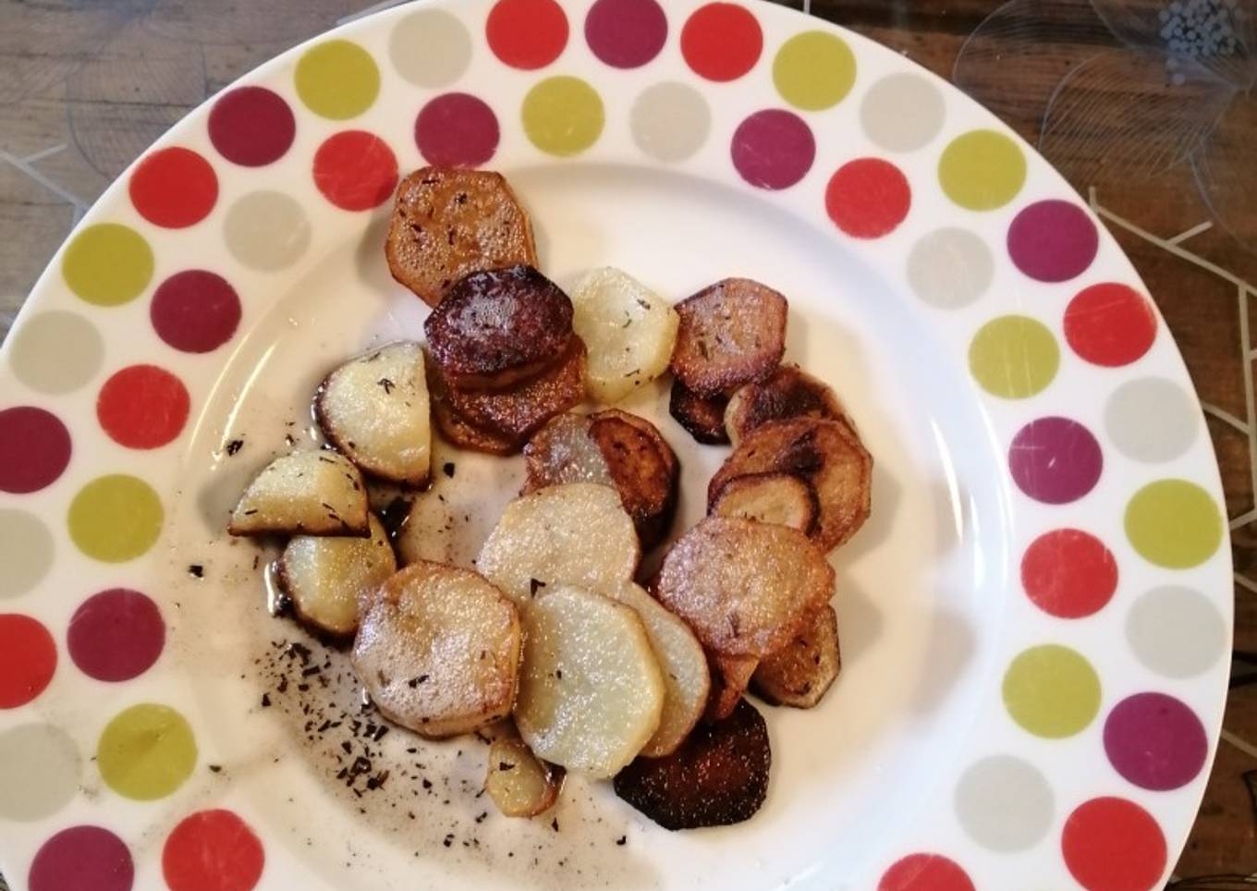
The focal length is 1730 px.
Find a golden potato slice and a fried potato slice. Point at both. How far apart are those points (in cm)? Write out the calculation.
Golden potato slice: at (743, 583), depth ≈ 39.1 cm
Fried potato slice: at (586, 681), depth ≈ 38.8 cm
Offset in the image plane ≈ 4.1 cm
Depth offset = 39.1 - 38.8 = 0.3 cm
Total distance = sqrt(offset in the image plane^2 + depth offset^2) = sqrt(4.1^2 + 0.3^2) = 4.1 cm
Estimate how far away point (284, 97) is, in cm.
42.7
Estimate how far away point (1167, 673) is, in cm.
40.0
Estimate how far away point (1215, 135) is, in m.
0.471
